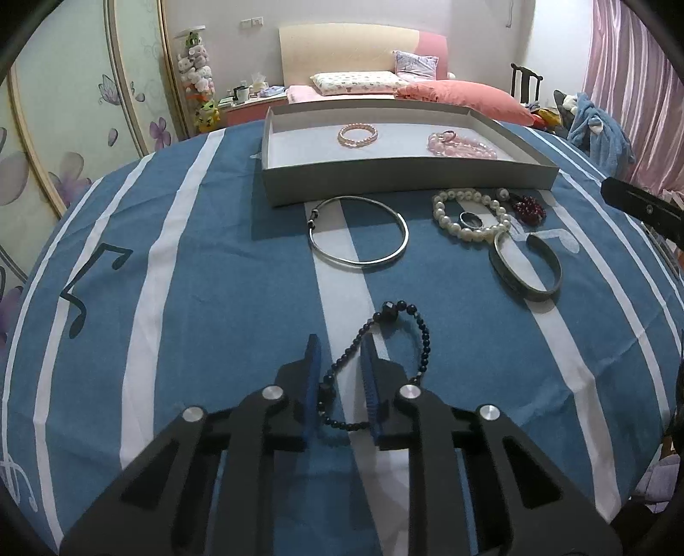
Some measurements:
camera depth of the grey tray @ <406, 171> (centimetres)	19.3
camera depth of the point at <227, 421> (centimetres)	6.4
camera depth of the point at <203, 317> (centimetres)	13.9
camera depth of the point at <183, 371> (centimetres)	11.8
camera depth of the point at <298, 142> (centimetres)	28.0
